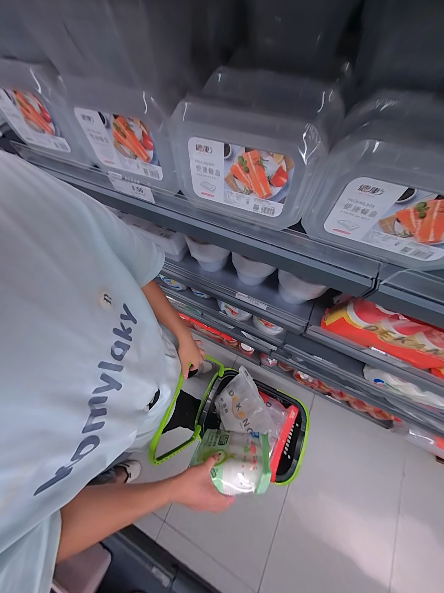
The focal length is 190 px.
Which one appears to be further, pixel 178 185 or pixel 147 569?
pixel 147 569

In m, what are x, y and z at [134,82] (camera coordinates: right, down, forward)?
(-0.113, -0.277, 0.250)

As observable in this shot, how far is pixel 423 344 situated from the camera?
41.1 centimetres

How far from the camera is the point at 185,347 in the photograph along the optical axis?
1.948ft

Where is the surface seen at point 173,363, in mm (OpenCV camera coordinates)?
(-129, 179, 516)

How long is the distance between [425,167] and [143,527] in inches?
77.80

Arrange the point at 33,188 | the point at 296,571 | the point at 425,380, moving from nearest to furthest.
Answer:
the point at 33,188 → the point at 425,380 → the point at 296,571

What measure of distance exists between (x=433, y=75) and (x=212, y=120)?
11.13 inches

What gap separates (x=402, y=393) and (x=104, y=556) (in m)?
1.638

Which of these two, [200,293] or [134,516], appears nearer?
[134,516]

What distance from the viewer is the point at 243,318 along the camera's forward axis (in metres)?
0.785

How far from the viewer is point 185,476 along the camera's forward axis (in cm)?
44.9

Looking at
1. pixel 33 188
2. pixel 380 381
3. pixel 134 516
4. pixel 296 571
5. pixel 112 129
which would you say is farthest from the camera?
pixel 296 571

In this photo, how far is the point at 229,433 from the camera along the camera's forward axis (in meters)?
0.653

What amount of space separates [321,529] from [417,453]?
0.805 meters

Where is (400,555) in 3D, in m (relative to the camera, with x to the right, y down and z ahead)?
(1.043, 1.512, 1.130)

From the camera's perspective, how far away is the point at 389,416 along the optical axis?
111.0cm

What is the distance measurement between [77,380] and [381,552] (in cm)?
191.2

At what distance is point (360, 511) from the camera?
1.199 meters

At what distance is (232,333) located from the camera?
115.3 cm

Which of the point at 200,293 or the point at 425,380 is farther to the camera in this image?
the point at 200,293

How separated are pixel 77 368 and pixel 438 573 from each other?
2.256 m

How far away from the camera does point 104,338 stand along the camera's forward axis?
281 mm
